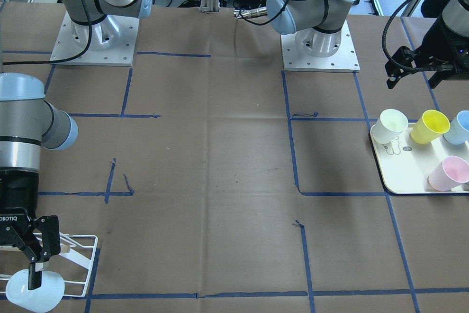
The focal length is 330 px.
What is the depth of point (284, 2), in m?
0.891
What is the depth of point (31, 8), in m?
1.161
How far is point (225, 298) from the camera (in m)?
0.735
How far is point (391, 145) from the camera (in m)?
0.948
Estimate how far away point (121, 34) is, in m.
1.100
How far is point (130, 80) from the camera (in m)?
1.029
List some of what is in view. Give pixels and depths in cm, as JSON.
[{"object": "pink plastic cup", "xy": [453, 171], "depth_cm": 87.5}]
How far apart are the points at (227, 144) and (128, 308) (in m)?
0.466
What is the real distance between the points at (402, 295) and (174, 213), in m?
0.567
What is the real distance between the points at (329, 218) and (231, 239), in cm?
25.4
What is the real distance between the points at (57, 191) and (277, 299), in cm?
59.9
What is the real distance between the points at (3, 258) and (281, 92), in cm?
84.1
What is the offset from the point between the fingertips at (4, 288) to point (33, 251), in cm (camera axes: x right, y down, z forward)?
4.8, -5.6, -0.6
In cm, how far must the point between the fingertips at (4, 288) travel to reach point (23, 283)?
10.9
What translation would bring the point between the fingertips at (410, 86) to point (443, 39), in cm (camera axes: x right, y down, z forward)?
-2.5, -5.0, -14.8
